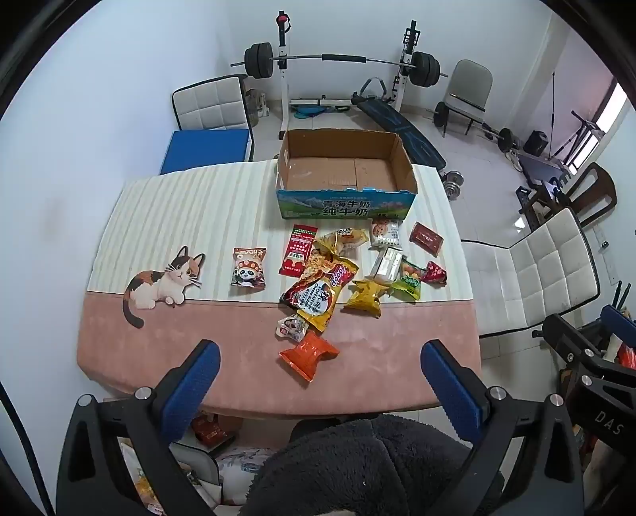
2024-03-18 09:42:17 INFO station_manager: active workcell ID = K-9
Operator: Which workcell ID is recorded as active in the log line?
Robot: Workcell ID K-9
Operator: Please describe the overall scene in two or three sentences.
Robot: A table with a striped and pink covering stands in a white-walled room, holding an open box, a number of colourful packets and a flat cat figure. Several chairs stand around the room, and weightlifting equipment is visible at the back. Black grippers with blue pads extend into view from the lower part of the image.
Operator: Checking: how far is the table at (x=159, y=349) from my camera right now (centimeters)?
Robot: 46.4
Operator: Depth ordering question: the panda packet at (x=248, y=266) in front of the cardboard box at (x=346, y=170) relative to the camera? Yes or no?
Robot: yes
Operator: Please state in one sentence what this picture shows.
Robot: The picture shows a covered table bearing assorted packaged snacks and an open cardboard box, with robotic grippers in the foreground and exercise equipment behind.
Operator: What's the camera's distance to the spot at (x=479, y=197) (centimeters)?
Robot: 156.7
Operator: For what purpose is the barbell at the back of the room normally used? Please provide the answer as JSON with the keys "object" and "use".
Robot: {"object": "barbell", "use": "weightlifting and strength training"}
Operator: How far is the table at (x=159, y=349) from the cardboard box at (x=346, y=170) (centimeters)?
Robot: 69.5
